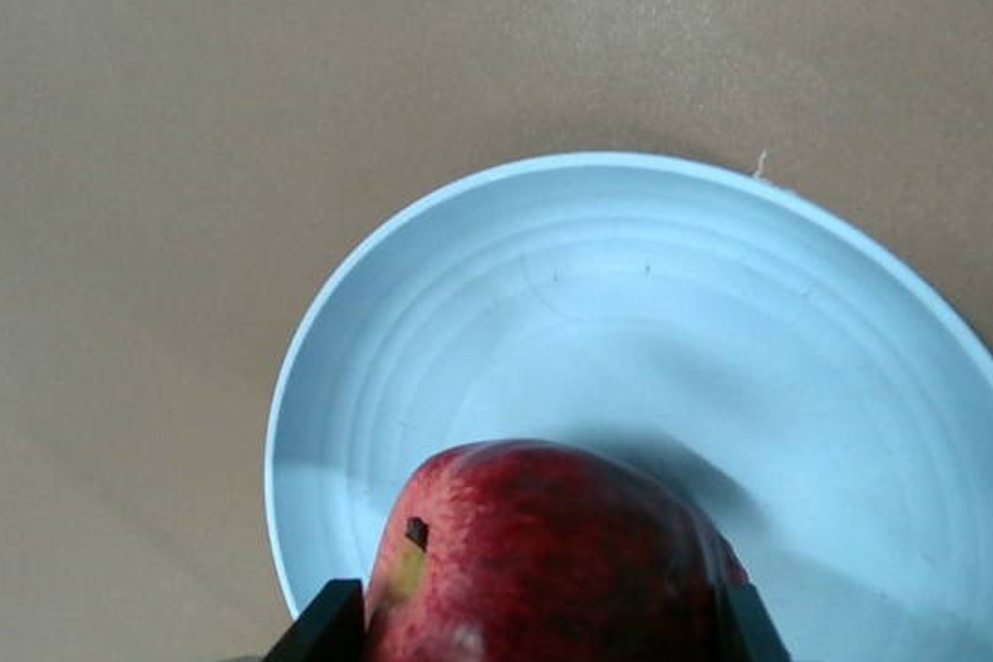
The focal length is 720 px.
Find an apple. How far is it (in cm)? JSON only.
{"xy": [539, 653], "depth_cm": 12.8}
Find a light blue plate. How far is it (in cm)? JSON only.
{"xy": [672, 317], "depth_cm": 17.2}
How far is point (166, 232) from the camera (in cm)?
22.3
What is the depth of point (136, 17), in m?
0.21
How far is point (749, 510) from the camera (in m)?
0.18
